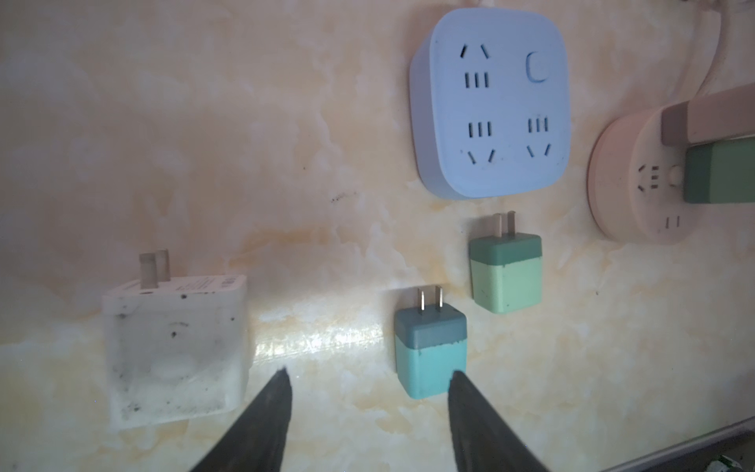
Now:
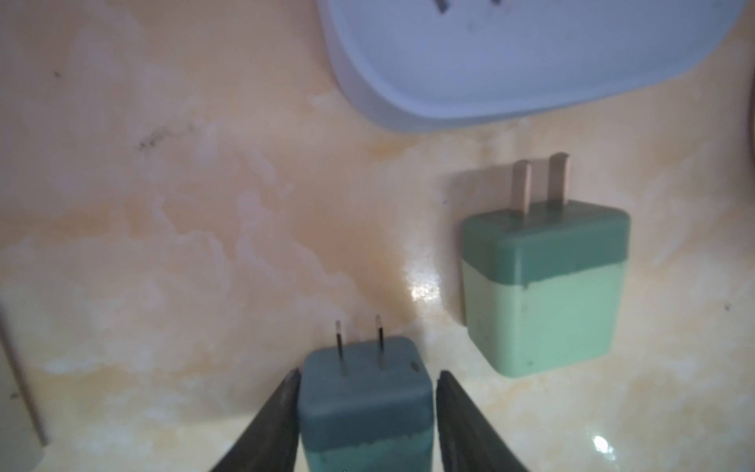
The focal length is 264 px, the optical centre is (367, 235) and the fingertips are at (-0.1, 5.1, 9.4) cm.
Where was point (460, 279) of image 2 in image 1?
[470, 271]
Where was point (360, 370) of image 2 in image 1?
[428, 313]
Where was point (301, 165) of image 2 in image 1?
[400, 212]
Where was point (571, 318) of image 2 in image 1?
[522, 282]
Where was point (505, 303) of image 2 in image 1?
[495, 274]
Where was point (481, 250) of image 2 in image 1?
[481, 252]
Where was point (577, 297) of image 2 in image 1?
[523, 272]
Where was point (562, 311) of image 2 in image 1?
[518, 278]
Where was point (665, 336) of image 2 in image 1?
[570, 309]
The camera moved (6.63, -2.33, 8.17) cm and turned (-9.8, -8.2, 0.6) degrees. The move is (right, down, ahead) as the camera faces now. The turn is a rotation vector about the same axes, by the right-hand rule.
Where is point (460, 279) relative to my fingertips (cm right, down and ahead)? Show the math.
Match in image 1: (470, 271)
Lens distortion: small
Without the rotation = (470, 271) rotated by (9.8, 8.2, -0.6) degrees = (516, 225)
Parallax in x = 516 - 460 = 56 px
Pixels from centre = 516 - 367 = 149 px
Depth = (focal length * move right - pixels from centre * move ahead) / parallax = (264 * 6.63 - 149 * 8.17) / 56 = (1750.32 - 1217.33) / 56 = 532.99 / 56 = 9.5 cm
Right of the camera = (x - centre x) * depth / focal length = (460 - 367) * 9.5 / 264 = 3.3 cm
Down from the camera = (y - centre y) * depth / focal length = (279 - 235) * 9.5 / 264 = 1.6 cm
Offset = (right, down, depth) - fingertips = (3.3, 1.6, 9.5) - (-0.1, 5.1, 9.4) = (3.4, -3.5, 0.1) cm
Between the fingers? no
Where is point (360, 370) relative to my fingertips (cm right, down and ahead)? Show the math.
Match in image 1: (428, 313)
Lens distortion: small
Without the rotation = (428, 313) rotated by (9.8, 8.2, -0.6) degrees = (467, 267)
Parallax in x = 467 - 360 = 107 px
Pixels from centre = 467 - 367 = 100 px
Depth = (focal length * move right - pixels from centre * move ahead) / parallax = (264 * 6.63 - 100 * 8.17) / 107 = (1750.32 - 817) / 107 = 933.32 / 107 = 8.7 cm
Right of the camera ≈ -0.2 cm
Down from the camera ≈ 4.2 cm
Offset = (right, down, depth) - fingertips = (-0.2, 4.2, 8.7) - (-0.1, 5.1, 9.4) = (-0.1, -0.9, -0.7) cm
Between the fingers? maybe
